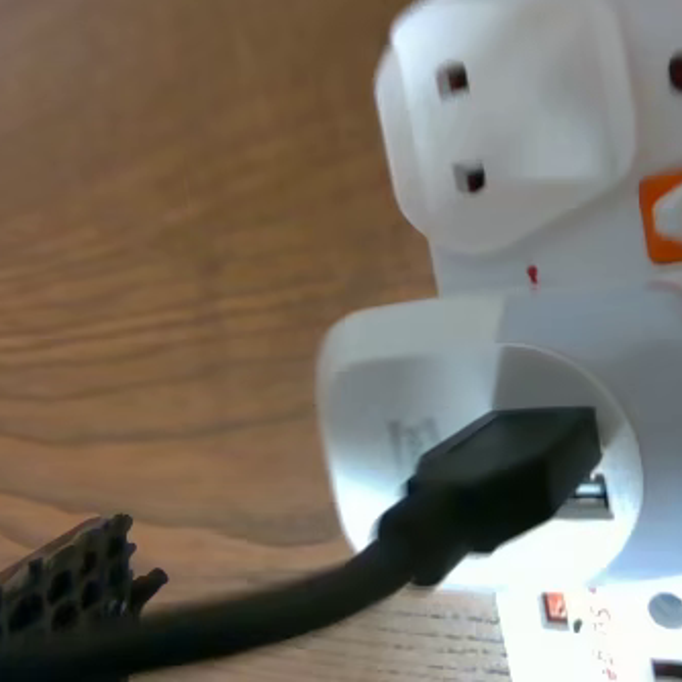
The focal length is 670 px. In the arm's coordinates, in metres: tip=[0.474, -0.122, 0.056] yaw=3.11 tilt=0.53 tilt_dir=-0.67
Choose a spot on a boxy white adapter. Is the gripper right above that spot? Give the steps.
Boxy white adapter: pixel (576, 88)
Spot straight below the gripper: (558, 430)
Error right in the picture ≈ 0.009 m
Error up in the picture ≈ 0.070 m
Picture right, in the arm's axes = (cos(yaw), sin(yaw)) = (cos(3.11), sin(3.11)) = (-1.000, 0.032)
Picture up, in the arm's axes = (-sin(yaw), cos(yaw)) = (-0.032, -1.000)
Move = error right × picture right + error up × picture up = 0.009 × (-1.000, 0.032) + 0.070 × (-0.032, -1.000) = (-0.011, -0.070) m
New position = tip + move = (0.474, -0.122) + (-0.011, -0.070) = (0.463, -0.192) m
Distance to move = √((-0.011)² + (-0.070)²) = 0.071 m
Lined up (within 0.02 m)? 0.071 ≥ 0.02, so no
